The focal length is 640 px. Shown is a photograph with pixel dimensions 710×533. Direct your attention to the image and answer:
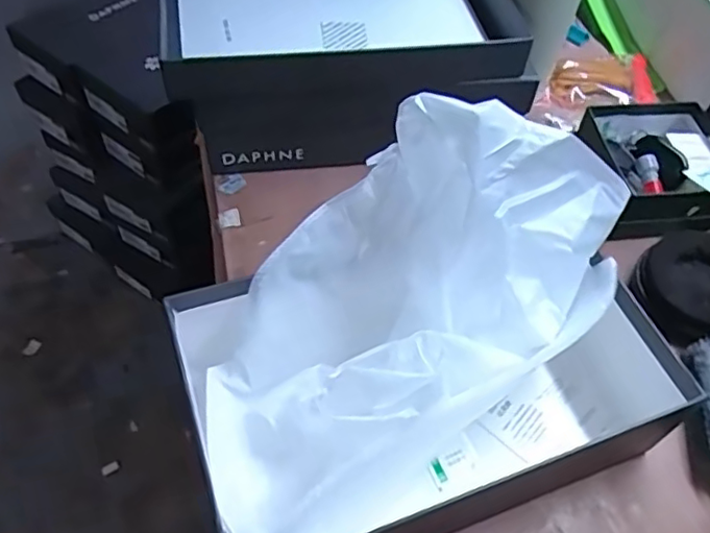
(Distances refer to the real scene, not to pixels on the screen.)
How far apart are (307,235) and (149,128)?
0.641 meters

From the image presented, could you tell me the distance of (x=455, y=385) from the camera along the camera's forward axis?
37.5 centimetres

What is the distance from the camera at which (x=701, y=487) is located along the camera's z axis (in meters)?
0.453

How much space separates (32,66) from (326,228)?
2.783ft

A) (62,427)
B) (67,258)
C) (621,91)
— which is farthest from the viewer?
(67,258)

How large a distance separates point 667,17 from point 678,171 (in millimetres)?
251

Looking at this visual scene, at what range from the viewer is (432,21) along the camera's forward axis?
679 mm

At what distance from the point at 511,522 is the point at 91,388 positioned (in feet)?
3.172

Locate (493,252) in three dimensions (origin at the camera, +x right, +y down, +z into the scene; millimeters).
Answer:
(89, -9, 409)

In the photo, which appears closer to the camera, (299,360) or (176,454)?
(299,360)

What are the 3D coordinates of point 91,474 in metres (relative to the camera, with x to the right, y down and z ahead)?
(-0.446, 0.351, 1.135)

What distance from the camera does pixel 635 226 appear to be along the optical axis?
566 mm

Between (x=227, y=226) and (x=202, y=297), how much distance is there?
0.159 metres

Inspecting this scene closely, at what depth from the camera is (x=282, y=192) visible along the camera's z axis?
59.0 cm

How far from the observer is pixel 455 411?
394 millimetres

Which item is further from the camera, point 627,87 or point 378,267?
point 627,87

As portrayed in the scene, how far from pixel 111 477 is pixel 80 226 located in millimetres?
468

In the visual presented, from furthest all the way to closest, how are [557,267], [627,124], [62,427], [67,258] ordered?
[67,258], [62,427], [627,124], [557,267]

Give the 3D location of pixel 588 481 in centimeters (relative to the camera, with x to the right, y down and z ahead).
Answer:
(16.3, 15.0, 44.9)

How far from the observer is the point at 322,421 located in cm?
38.4

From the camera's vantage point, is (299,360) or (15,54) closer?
(299,360)

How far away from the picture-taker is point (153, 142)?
99.1 centimetres

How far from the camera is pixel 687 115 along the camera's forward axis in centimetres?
61.7
